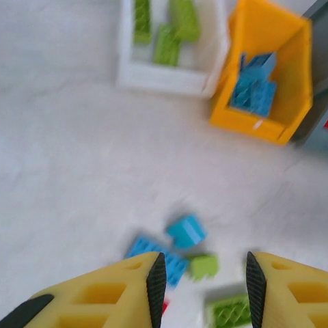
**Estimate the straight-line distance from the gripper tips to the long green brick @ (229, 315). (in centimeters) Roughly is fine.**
26 cm

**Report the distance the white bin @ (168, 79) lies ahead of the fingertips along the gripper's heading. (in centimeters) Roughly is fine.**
26 cm

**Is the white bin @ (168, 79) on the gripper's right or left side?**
left

